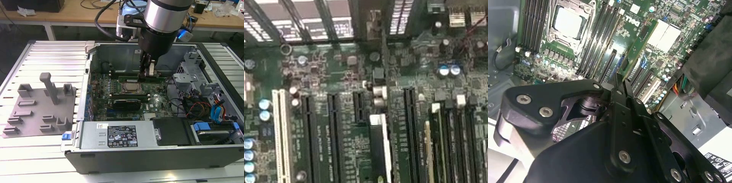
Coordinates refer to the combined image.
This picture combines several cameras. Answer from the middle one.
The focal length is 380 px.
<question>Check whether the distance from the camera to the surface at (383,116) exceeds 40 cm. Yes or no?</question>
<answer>no</answer>
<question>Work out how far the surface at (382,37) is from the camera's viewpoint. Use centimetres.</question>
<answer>Maybe 27.9 cm.</answer>
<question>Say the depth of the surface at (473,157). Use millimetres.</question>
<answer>Roughly 300 mm.</answer>
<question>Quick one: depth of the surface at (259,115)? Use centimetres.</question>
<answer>Roughly 30.4 cm.</answer>
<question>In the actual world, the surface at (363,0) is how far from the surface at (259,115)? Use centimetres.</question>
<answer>~13.0 cm</answer>
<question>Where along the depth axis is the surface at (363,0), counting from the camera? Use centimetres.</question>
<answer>I'd say 23.3 cm.</answer>
